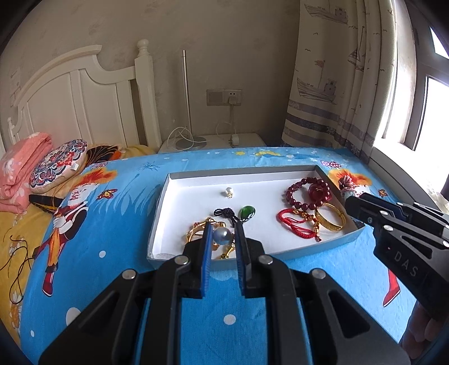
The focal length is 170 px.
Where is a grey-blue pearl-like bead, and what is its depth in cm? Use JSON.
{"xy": [222, 236], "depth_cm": 11.5}
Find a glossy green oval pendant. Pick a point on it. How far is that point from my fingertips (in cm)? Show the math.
Where the fingertips would meet: at (223, 230), depth ≈ 13.1 cm
Glossy green oval pendant: at (247, 212), depth ≈ 25.4 cm
Forward = object depth - fingertip depth = 25.4 - 13.1 = 12.3 cm
Right of the fingertips ≈ 3.5 cm
Down from the fingertips ≈ 0.7 cm
Total distance = √(forward² + right² + down²) = √(12.3² + 3.5² + 0.7²) = 12.8 cm
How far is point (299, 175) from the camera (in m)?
0.324
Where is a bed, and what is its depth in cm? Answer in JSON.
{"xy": [135, 180], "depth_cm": 32.7}
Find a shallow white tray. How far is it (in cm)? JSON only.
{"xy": [196, 182], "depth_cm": 31.1}
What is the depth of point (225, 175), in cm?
31.1
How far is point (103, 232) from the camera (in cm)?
22.4
